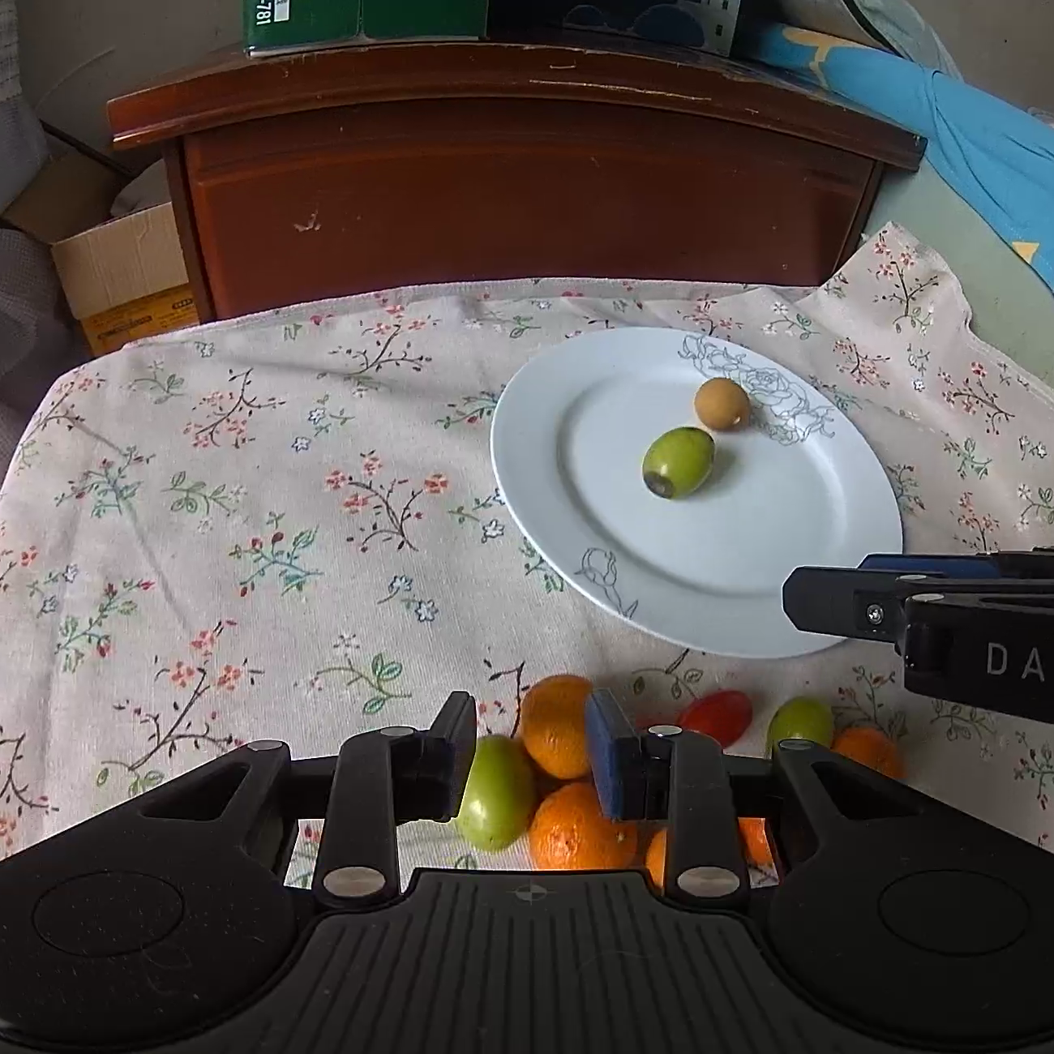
Panning which way, right or left, would bring the cardboard box at <124, 276> through the centre of the view before it exits?
Answer: left
If this photo were flipped left to right, which half would the part of the flowered cloth at <254, 529> appear in, left or right?
Answer: right
Of the two upright gridlines in a rule-of-thirds overlay, which one, right or left, is more distant from the cardboard box at <124, 276>?
Answer: right
